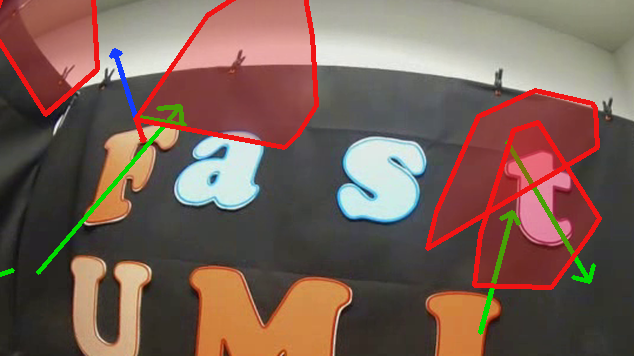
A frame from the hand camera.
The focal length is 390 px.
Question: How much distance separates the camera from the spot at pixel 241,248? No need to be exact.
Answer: 83cm.

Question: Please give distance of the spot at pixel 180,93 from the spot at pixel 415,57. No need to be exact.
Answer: 96cm.

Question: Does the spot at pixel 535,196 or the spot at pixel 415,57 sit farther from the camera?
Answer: The spot at pixel 415,57.

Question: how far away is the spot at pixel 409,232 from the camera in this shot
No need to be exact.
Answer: 79cm.

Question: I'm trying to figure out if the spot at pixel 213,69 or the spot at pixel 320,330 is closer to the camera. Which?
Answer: The spot at pixel 320,330.

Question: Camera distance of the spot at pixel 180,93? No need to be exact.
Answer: 111cm.

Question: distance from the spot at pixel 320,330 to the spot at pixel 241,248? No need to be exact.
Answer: 27cm.

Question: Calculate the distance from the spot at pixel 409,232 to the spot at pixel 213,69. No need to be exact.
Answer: 85cm.

